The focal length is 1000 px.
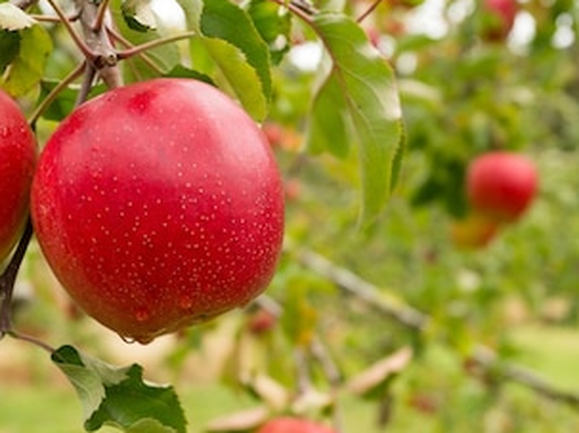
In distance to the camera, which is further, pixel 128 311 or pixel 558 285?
pixel 558 285

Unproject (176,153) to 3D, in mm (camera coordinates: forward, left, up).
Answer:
(567, 64, 36)

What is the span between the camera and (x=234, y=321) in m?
2.08

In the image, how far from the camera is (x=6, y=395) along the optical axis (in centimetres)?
871

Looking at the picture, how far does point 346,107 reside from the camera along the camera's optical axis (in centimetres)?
70

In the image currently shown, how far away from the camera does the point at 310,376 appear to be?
1680mm

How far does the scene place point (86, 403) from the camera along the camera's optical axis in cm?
57

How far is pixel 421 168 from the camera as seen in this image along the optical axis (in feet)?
7.35

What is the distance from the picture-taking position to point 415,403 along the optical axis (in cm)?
332

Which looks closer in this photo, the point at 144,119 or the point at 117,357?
the point at 144,119

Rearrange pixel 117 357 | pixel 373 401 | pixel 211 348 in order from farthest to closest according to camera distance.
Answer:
1. pixel 211 348
2. pixel 117 357
3. pixel 373 401

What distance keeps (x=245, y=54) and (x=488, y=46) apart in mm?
1913

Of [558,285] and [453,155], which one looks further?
[558,285]

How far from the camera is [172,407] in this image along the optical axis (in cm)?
60

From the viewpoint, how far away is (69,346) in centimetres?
58

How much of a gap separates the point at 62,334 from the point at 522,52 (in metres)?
2.55

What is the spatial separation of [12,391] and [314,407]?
8.27m

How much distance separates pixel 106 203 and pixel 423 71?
61.6 inches

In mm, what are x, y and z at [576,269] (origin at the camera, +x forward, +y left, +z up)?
(3895, -1105, -208)

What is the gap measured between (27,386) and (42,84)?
9.23 m

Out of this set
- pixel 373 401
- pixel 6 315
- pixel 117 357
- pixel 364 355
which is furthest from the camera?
pixel 117 357

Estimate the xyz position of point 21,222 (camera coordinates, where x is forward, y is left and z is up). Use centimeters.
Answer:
(61, 16, 0)

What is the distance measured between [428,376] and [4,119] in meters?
2.27
